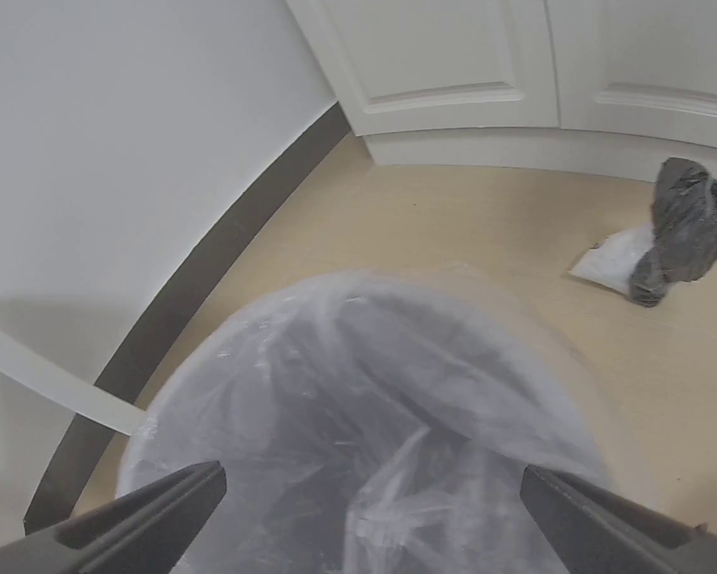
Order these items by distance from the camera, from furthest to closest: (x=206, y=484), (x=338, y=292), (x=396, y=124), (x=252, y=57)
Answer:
(x=252, y=57)
(x=396, y=124)
(x=338, y=292)
(x=206, y=484)

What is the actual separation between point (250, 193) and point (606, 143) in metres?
0.704

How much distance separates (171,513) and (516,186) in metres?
0.590

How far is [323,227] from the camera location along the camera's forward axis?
662 mm

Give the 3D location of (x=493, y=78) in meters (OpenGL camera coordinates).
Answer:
(0.196, 0.312, -0.420)

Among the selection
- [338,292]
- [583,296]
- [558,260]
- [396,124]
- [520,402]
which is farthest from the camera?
[396,124]

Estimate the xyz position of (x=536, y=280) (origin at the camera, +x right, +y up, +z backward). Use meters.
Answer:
(0.227, 0.011, -0.389)

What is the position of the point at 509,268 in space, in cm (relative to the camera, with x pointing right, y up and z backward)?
(20.2, 2.7, -41.6)

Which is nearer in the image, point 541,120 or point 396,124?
point 541,120

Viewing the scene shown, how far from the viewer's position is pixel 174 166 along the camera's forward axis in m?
0.587

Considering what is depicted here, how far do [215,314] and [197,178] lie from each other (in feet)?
0.937

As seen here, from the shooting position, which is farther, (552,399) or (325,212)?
(325,212)

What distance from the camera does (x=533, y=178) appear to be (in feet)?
1.657

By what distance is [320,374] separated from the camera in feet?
0.551

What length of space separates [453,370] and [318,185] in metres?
0.733

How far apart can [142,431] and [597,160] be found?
0.638m

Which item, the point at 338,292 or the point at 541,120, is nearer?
the point at 338,292

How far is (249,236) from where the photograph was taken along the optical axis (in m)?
0.754

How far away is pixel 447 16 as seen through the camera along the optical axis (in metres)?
0.377

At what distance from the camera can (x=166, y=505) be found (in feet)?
0.201

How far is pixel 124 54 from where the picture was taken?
44.9 cm

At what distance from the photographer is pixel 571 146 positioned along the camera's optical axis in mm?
440

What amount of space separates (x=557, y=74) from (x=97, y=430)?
98.8 cm
